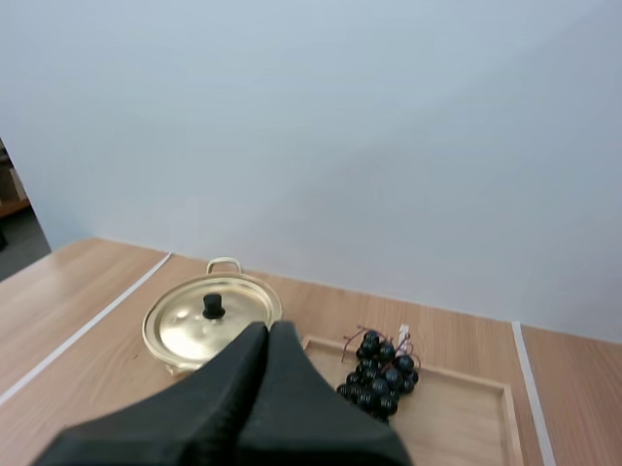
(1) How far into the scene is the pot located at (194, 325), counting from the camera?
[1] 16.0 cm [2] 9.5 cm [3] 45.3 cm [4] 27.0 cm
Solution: 3
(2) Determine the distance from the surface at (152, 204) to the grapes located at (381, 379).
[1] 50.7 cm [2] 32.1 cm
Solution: 1
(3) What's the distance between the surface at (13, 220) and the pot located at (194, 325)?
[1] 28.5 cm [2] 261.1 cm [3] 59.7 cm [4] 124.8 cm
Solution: 2
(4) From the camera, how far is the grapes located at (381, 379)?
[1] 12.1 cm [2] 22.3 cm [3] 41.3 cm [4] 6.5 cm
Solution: 3
